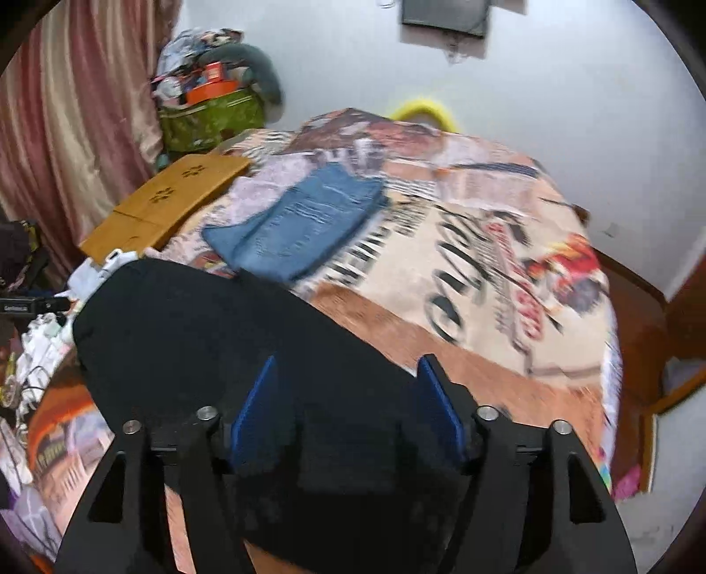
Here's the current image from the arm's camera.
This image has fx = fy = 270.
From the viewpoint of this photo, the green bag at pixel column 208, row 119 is 110.8 centimeters away.
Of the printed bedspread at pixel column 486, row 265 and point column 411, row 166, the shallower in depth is the printed bedspread at pixel column 486, row 265.
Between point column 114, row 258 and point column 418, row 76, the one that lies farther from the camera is point column 418, row 76.
